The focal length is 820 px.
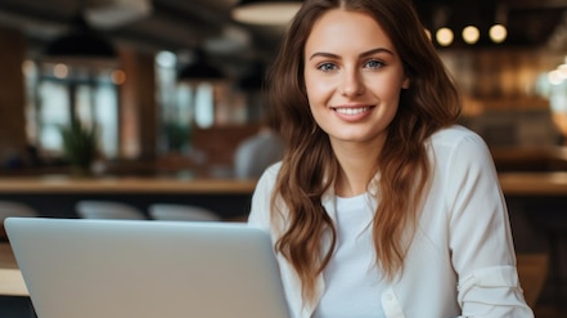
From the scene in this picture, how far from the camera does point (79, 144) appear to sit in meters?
7.14

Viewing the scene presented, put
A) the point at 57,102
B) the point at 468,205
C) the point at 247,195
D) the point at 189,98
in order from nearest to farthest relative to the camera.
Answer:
the point at 468,205 → the point at 247,195 → the point at 57,102 → the point at 189,98

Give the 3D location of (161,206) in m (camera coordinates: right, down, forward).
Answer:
(-0.78, 0.30, 5.17)

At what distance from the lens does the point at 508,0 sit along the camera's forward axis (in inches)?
464

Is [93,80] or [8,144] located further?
[93,80]

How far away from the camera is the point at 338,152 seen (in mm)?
1696

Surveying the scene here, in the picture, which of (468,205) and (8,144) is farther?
(8,144)

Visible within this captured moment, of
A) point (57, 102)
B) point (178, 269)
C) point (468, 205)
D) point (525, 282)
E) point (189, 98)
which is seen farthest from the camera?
point (189, 98)

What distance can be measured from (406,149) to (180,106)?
16.4m

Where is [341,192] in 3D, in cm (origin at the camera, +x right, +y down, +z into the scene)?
(12, 7, 172)

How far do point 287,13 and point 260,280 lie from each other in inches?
192

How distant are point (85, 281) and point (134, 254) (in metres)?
0.11

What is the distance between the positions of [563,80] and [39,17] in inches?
517

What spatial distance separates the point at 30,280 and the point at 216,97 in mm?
18658

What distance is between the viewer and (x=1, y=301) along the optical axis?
1.95m

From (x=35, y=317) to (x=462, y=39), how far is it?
755 centimetres

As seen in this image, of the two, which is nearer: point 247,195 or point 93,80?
point 247,195

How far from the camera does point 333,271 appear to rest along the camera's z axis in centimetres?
163

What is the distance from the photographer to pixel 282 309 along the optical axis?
0.99m

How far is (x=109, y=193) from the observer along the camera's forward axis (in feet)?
21.8

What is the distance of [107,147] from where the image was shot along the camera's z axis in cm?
1489

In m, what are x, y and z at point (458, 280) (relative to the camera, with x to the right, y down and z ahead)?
(0.34, 0.24, 1.61)

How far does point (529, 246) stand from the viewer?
6134 mm
